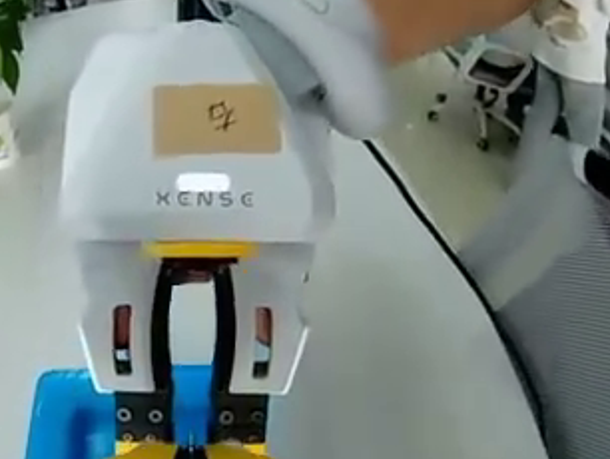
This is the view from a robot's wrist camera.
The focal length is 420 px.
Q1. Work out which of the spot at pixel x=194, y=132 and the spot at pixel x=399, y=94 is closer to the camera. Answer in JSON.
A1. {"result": "spot at pixel x=194, y=132"}

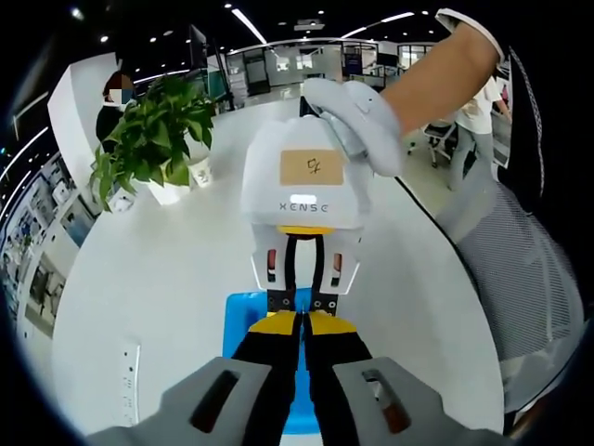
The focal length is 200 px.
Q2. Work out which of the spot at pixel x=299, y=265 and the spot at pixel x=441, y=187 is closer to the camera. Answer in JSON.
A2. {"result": "spot at pixel x=299, y=265"}

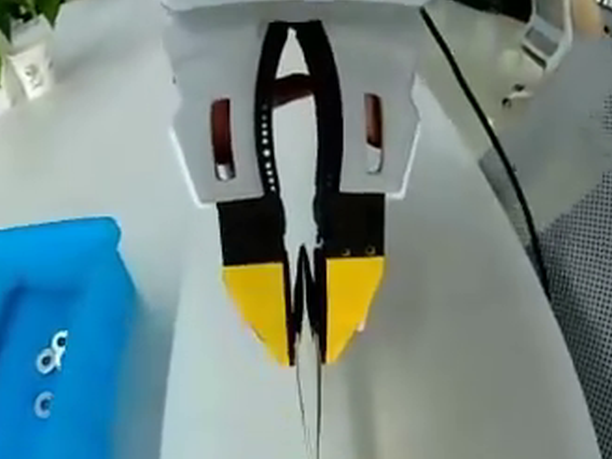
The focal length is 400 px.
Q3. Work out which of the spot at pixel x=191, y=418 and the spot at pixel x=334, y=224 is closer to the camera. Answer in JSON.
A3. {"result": "spot at pixel x=334, y=224"}

